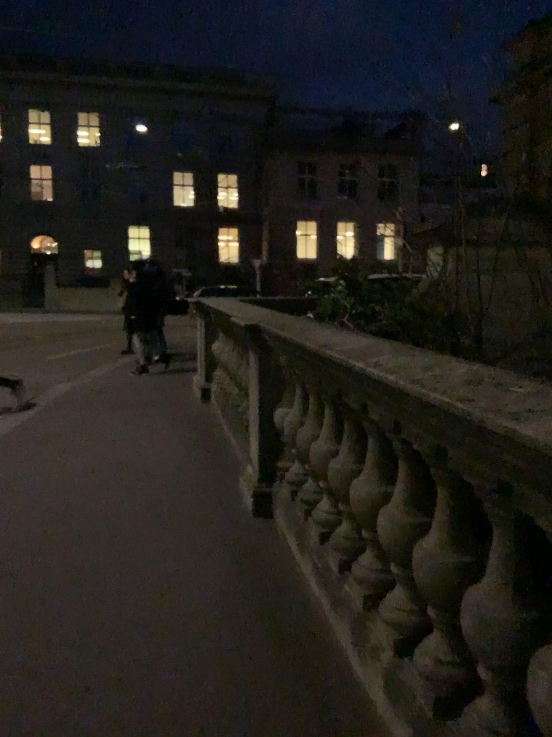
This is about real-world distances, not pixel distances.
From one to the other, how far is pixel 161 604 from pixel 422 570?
4.11ft

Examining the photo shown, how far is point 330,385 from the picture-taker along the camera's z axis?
2375 mm

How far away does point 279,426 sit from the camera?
10.9ft

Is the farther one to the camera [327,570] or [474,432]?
[327,570]

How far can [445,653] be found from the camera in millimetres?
1540

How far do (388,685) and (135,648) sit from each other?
0.89 metres

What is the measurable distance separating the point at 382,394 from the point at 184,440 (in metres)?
3.16

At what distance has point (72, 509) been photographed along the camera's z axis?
341 cm

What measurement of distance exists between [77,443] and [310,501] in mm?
2574

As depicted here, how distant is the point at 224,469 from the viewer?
4.05 metres

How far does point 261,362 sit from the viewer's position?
3.51m

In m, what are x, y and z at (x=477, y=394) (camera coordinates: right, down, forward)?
(0.39, 0.07, 1.19)

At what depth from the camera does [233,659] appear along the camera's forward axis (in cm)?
207

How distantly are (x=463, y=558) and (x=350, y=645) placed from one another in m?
0.70

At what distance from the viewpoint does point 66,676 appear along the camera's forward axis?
2.00 meters

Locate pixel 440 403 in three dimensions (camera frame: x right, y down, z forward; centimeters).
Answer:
(33, 8, 122)

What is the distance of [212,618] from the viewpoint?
7.58 feet

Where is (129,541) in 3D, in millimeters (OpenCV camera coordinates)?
(-705, 876, 2992)

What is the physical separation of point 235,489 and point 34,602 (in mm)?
1441
